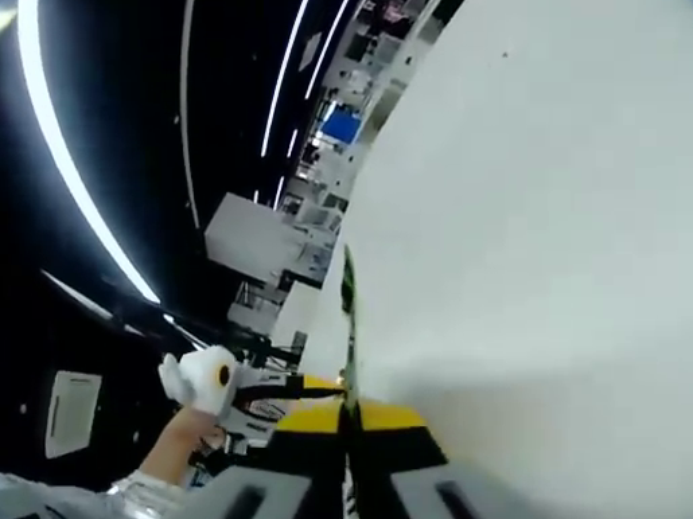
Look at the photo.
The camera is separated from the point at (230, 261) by 4.68 m.
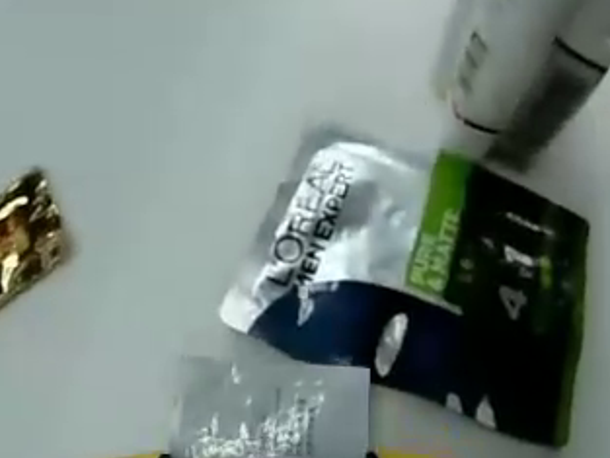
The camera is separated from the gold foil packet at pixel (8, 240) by 0.17 m.
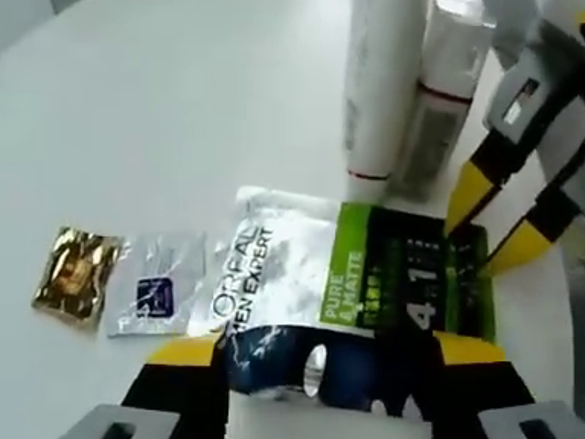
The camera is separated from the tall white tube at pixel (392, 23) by 0.10 m.
